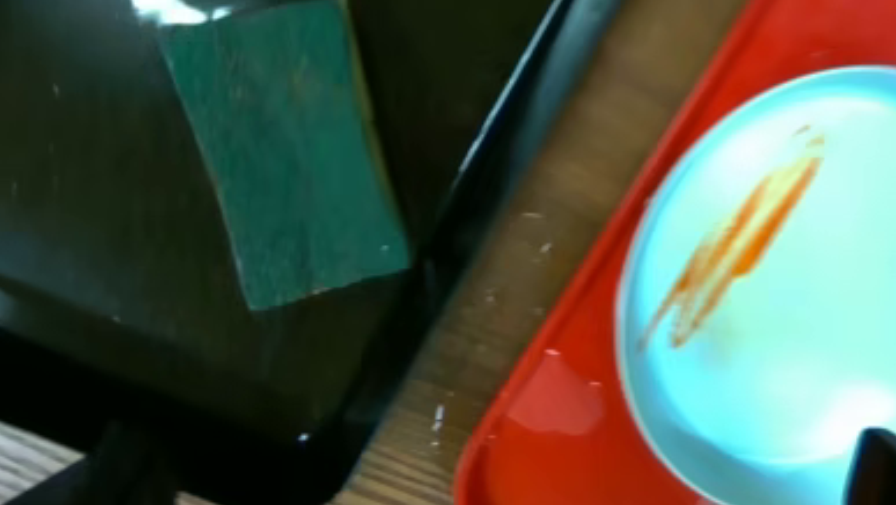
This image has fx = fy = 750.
Going by the picture, should the black tray at column 3, row 253 be shifted left or right to make it less off-centre? Answer: right
Which side of the green sponge is its far side from the gripper, right or left, as the camera sees it? Answer: left
